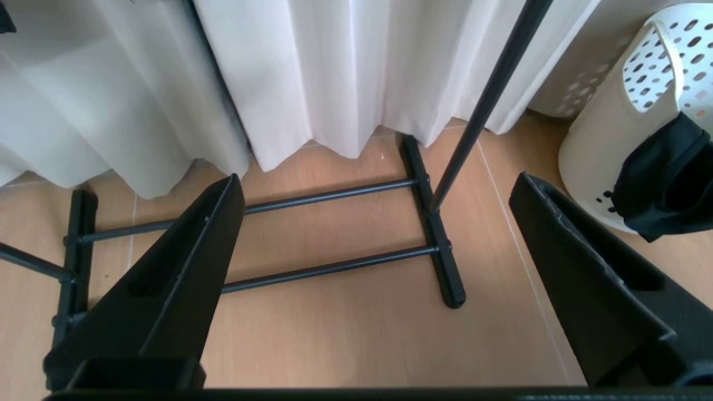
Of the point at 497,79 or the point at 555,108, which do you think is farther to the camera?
the point at 555,108

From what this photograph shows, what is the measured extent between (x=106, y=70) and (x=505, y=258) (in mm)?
817

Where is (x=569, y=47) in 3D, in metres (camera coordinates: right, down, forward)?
(0.437, -0.313, 0.732)

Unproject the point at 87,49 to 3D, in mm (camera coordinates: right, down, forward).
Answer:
(-387, -220, 522)

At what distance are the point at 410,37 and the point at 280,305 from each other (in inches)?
22.25

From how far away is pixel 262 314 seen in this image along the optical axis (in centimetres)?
72.6

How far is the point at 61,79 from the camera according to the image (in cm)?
51.3

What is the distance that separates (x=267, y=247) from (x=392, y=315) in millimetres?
298

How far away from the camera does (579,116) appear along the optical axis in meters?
0.80

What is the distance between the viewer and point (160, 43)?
19.65 inches

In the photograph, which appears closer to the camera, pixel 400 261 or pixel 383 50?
pixel 383 50

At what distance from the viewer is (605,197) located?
2.404 feet

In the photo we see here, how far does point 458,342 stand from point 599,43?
652 mm

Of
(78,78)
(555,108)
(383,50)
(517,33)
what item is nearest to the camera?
(517,33)

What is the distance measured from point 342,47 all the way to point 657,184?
52.8 centimetres

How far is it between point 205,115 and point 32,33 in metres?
0.24

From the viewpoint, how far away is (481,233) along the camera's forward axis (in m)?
0.81

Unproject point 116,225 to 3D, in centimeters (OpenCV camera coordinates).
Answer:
(-53.1, 5.4, 80.6)

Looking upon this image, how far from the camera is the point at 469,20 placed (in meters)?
0.56

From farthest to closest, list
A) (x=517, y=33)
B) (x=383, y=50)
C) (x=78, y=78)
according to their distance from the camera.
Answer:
(x=383, y=50), (x=78, y=78), (x=517, y=33)

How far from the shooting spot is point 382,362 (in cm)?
69.1

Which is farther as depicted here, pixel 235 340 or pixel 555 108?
pixel 555 108

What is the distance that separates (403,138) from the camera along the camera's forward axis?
88.7 centimetres
